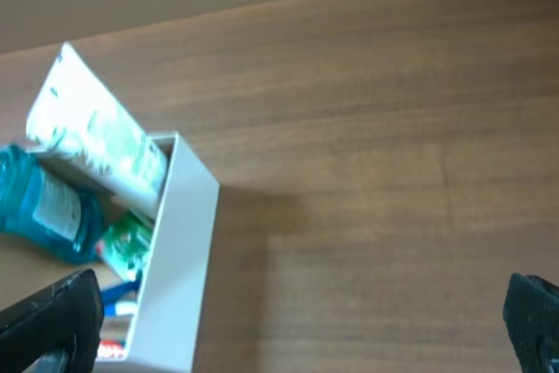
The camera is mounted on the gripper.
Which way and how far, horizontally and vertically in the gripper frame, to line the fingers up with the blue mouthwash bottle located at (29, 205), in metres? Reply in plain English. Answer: Go 0.249 m left and 0.134 m down.
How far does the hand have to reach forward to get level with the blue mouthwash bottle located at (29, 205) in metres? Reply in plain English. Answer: Around 0.233 m forward.
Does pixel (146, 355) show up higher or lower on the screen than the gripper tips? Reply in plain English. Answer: Pixel (146, 355) is lower in the image.
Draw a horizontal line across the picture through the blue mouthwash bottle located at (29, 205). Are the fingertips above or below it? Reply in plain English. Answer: The fingertips appear below the blue mouthwash bottle located at (29, 205) in the picture.
